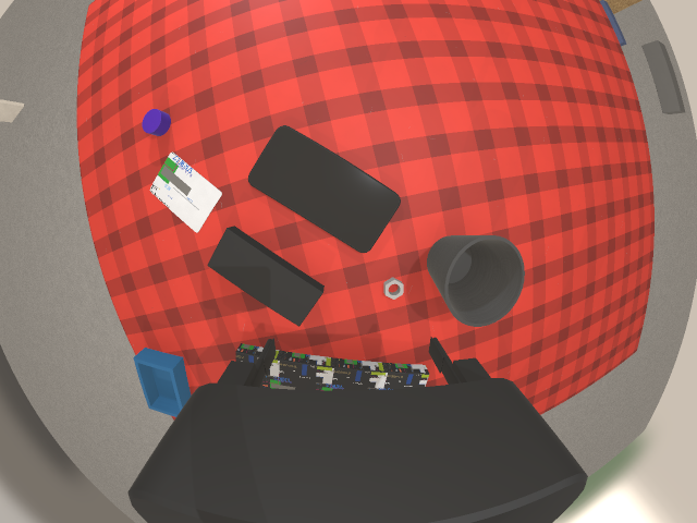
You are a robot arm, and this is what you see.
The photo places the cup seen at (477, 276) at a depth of 27.4 cm.
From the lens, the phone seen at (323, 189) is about 26.1 cm away.
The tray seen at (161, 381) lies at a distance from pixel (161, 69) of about 42.1 cm.
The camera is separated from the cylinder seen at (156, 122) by 22.2 cm.
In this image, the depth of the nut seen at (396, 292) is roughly 29.1 cm.
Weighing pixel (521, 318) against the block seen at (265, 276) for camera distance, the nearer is the block seen at (265, 276).
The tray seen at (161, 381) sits 31.3 cm from the camera.
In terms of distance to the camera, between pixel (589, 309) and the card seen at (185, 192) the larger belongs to pixel (589, 309).
